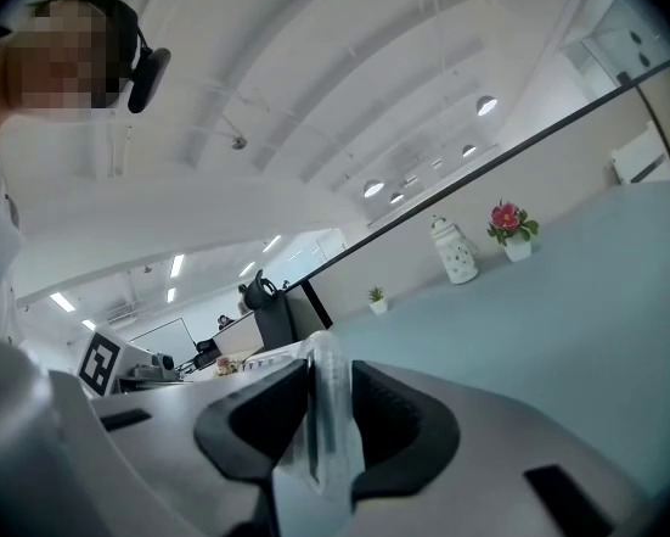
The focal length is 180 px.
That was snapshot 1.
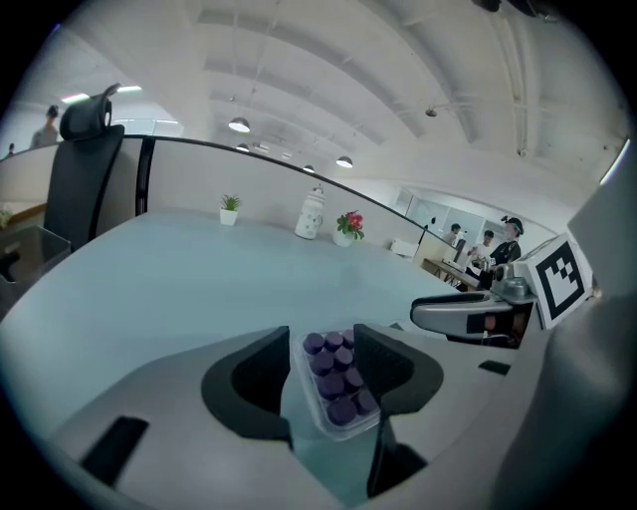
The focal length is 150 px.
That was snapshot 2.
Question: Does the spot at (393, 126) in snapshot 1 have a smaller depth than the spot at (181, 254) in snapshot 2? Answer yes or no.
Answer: no

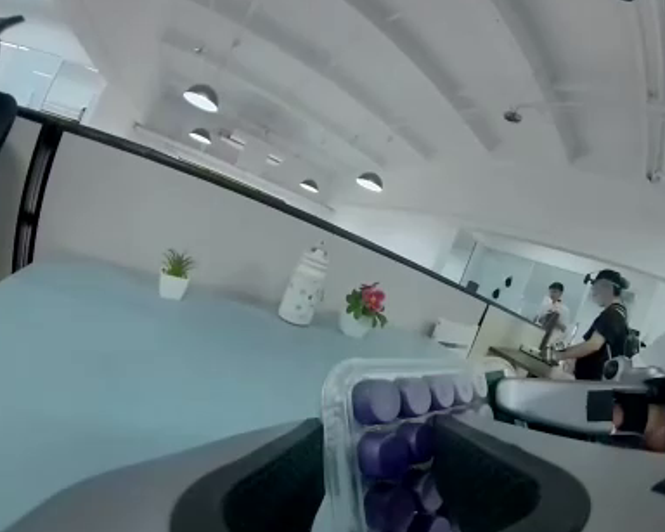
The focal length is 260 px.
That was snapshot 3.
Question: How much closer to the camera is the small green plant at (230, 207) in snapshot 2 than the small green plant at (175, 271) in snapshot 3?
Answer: 6 cm

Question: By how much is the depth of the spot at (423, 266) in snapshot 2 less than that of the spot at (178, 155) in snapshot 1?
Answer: 45 cm

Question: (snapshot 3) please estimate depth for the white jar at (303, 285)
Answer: 58 cm

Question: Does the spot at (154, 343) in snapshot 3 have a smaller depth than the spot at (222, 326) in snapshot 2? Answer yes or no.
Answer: no

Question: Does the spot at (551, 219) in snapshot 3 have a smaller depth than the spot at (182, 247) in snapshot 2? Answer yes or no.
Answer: no

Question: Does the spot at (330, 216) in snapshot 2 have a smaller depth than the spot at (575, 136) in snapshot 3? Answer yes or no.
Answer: yes

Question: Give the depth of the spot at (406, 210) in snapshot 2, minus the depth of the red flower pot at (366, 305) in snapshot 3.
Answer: 423 cm

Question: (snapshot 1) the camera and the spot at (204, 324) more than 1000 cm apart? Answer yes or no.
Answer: no

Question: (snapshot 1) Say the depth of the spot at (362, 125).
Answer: 348 cm

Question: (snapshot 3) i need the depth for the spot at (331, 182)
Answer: 698 cm

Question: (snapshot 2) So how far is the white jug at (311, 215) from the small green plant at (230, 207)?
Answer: 26 cm

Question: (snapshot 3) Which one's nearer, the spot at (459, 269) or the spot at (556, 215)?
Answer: the spot at (556, 215)

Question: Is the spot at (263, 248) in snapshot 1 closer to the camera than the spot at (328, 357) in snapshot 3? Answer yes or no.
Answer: no

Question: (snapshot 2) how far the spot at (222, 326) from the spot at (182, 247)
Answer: 21 cm

